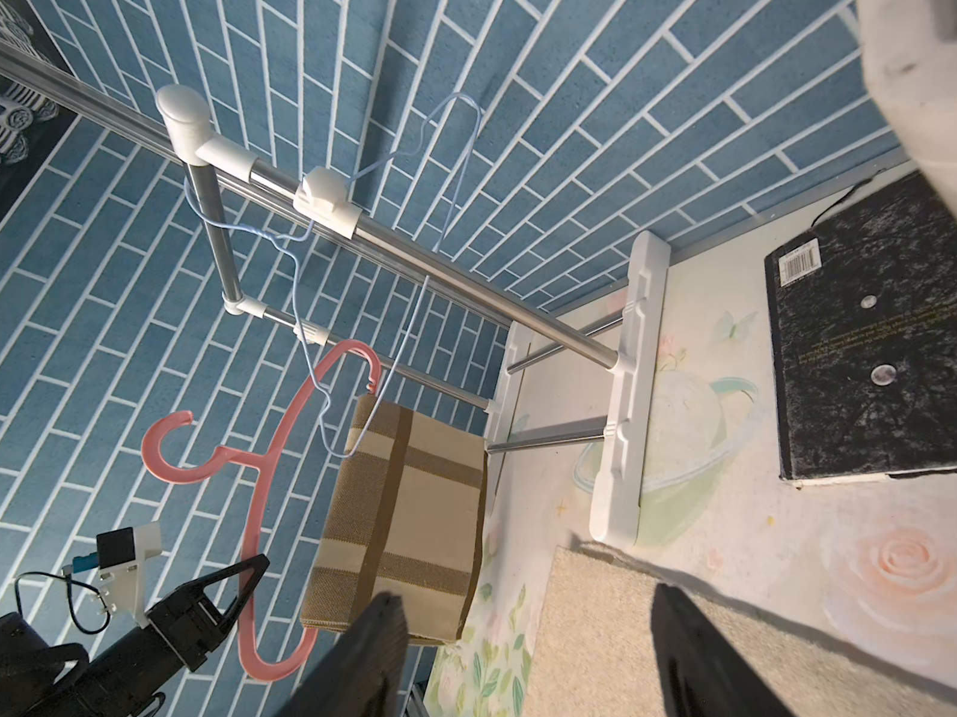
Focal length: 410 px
Query: How much does the wrist need to advance for the fingertips to be even with the black book located at <918, 376>? (in mm)
Result: Something like 181 millimetres.
Query: Check: the black book located at <918, 376> lies to the left of the end effector?
Result: No.
